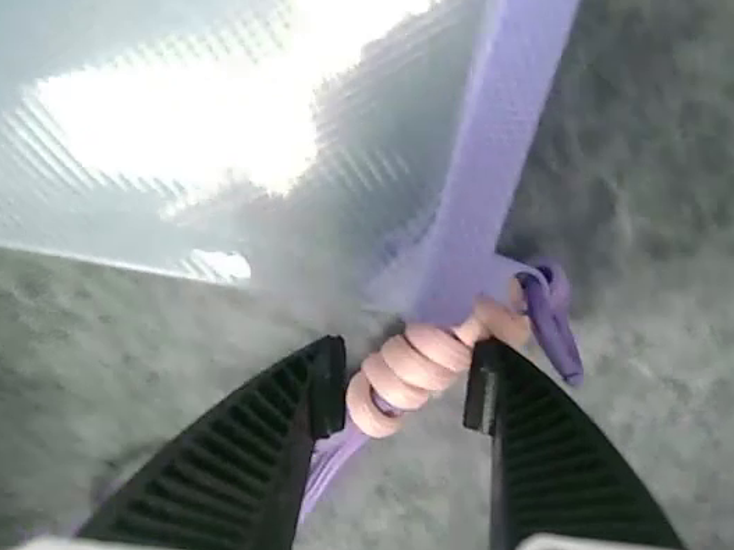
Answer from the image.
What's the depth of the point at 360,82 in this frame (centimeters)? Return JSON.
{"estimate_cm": 10.9}
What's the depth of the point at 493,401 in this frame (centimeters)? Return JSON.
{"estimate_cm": 11.4}
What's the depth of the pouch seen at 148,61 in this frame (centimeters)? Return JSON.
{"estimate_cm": 10.9}
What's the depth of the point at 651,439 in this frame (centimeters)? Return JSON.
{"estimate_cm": 14.0}
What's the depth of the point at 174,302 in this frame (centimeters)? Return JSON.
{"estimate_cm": 13.0}
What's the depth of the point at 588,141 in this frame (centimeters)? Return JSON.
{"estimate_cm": 11.1}
